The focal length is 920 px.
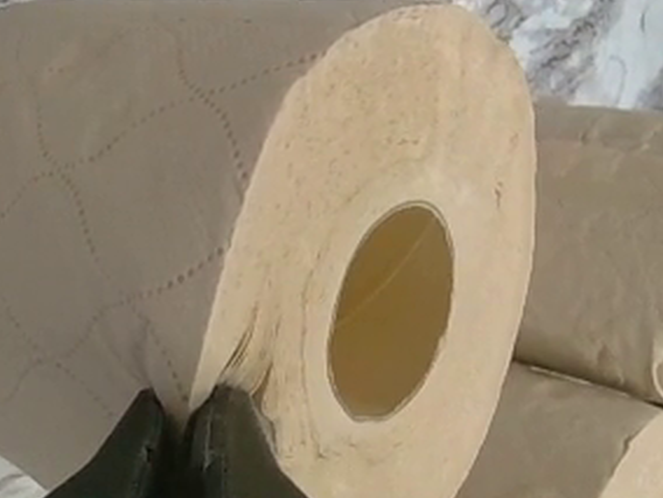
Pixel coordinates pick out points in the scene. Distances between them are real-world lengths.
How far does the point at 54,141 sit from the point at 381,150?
56mm

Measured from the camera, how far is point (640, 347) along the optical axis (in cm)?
31.1

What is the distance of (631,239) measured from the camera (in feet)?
1.018

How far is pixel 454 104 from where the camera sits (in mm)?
169

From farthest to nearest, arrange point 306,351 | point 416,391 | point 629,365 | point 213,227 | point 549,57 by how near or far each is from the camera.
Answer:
1. point 549,57
2. point 629,365
3. point 416,391
4. point 306,351
5. point 213,227

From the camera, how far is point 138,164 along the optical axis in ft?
0.464

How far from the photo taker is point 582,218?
1.052 ft

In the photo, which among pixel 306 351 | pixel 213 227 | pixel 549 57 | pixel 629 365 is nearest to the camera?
pixel 213 227

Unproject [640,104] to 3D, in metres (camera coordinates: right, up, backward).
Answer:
(0.169, 0.079, -0.529)

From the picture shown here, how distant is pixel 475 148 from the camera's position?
17.9 centimetres

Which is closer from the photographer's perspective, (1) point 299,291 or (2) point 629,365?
(1) point 299,291

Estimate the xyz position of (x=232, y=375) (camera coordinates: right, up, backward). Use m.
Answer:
(-0.015, -0.019, -0.136)

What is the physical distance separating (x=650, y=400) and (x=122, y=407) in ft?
0.775

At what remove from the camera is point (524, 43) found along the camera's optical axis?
1.347 ft

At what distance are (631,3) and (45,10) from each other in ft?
1.237

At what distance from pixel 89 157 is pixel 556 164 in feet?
0.719

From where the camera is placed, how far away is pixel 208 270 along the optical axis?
130 mm

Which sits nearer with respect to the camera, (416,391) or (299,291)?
(299,291)

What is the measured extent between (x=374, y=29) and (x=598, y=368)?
21.4 centimetres

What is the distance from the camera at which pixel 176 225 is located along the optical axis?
13.4 centimetres

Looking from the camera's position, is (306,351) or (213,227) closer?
(213,227)

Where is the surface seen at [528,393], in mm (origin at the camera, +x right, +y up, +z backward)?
(67, -50, -323)

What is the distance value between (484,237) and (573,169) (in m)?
0.150
